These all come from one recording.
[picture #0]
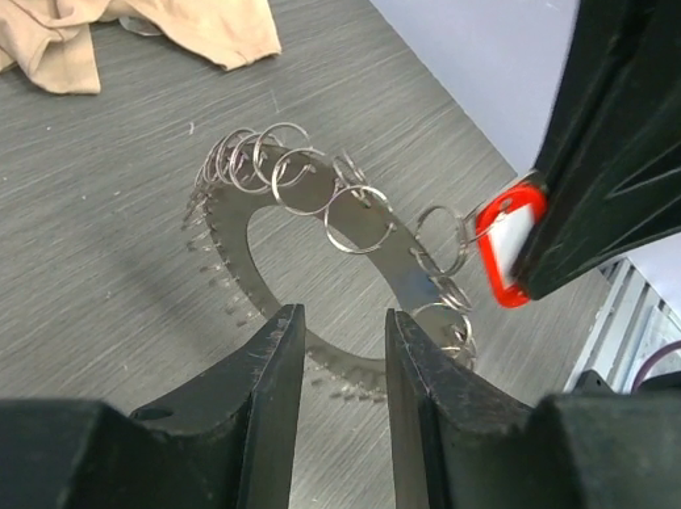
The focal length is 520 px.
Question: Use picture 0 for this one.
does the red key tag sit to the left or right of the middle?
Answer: right

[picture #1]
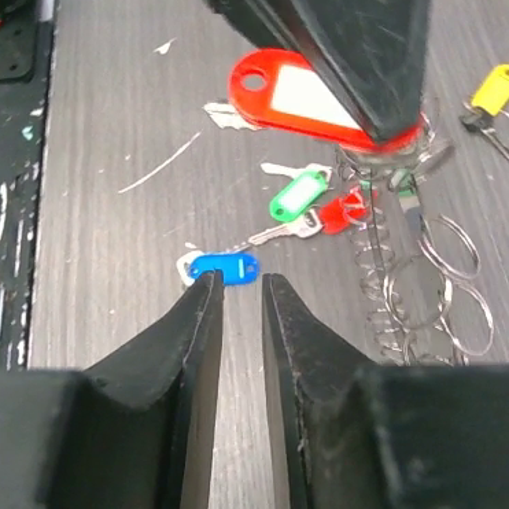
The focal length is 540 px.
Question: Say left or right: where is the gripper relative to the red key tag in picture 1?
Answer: left

